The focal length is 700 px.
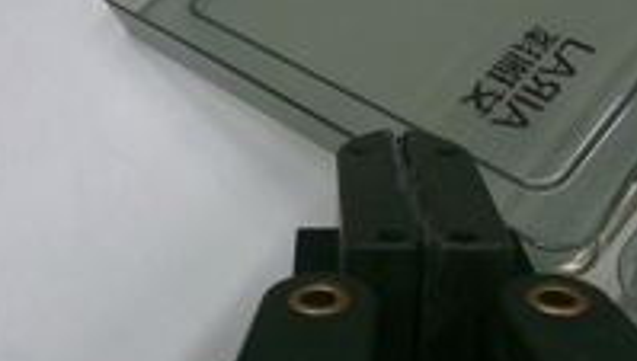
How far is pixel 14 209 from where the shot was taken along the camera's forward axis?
16.6 cm

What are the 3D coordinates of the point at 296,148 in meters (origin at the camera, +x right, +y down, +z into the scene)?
(-0.005, -0.007, 0.161)

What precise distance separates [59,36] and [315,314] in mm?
144

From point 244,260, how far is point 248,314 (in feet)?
0.040

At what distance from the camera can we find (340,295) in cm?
8.0

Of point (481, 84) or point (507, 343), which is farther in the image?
point (481, 84)

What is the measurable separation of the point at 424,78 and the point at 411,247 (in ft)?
0.264

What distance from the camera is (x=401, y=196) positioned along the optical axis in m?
0.098

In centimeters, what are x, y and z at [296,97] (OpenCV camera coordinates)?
(-0.5, -1.9, 16.1)

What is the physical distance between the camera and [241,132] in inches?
6.53

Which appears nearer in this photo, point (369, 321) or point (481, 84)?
point (369, 321)

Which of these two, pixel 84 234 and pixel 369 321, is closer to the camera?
pixel 369 321

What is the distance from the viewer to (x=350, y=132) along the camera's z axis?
6.05 inches

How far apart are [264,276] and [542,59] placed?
0.079 metres

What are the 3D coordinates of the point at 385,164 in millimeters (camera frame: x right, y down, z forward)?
(11, -2, 110)

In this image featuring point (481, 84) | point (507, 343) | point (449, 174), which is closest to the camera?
point (507, 343)

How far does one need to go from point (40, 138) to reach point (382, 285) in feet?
0.393

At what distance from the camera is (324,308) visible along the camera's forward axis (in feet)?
0.260

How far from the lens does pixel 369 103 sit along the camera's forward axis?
6.17 inches

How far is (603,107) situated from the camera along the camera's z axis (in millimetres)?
147

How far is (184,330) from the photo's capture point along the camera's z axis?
0.472 ft

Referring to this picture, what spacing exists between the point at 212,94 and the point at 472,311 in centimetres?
10.6

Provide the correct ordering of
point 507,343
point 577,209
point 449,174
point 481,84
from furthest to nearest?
point 481,84, point 577,209, point 449,174, point 507,343
